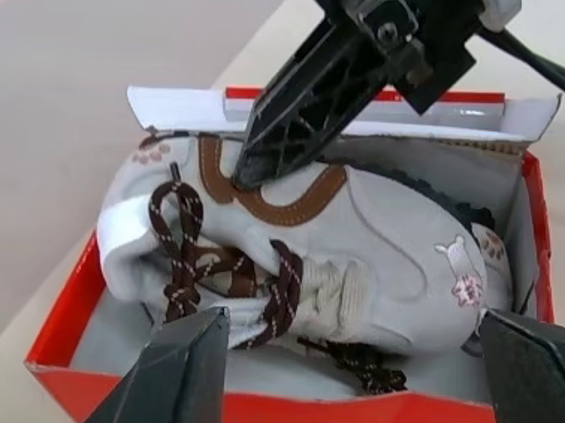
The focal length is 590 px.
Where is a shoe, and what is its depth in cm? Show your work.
Position in the image: (360, 260)
Opposite edges: (101, 213), (508, 306)
Apparent span = sqrt((508 - 101)^2 + (306 - 213)^2) = 417 px
Actual span ≈ 17.6 cm
Depth = focal length * actual span / apparent span = 590 * 17.6 / 417 = 24.9 cm
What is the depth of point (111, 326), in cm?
26.9
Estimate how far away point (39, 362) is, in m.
0.232
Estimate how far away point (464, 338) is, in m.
0.238
